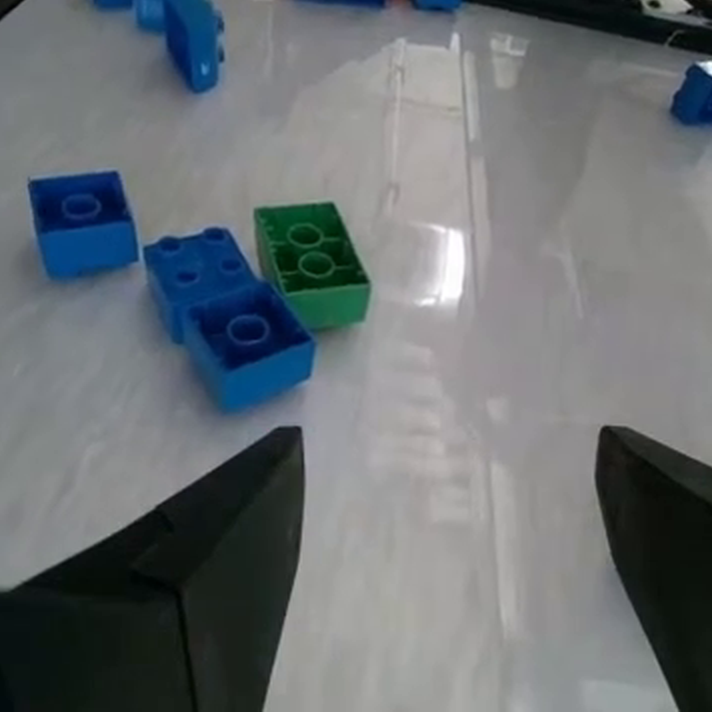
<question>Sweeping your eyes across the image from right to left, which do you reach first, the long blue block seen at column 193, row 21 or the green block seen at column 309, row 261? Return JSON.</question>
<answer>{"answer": "the green block"}</answer>
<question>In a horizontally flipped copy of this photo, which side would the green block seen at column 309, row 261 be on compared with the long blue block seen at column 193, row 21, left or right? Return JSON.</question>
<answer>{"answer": "left"}</answer>
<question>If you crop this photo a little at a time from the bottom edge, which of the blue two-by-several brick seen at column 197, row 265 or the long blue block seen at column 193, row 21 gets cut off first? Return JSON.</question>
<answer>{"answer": "the blue two-by-several brick"}</answer>
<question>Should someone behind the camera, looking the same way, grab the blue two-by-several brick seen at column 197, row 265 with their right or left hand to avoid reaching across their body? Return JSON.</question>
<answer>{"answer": "left"}</answer>
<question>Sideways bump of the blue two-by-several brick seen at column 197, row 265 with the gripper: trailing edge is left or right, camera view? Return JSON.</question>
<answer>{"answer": "right"}</answer>
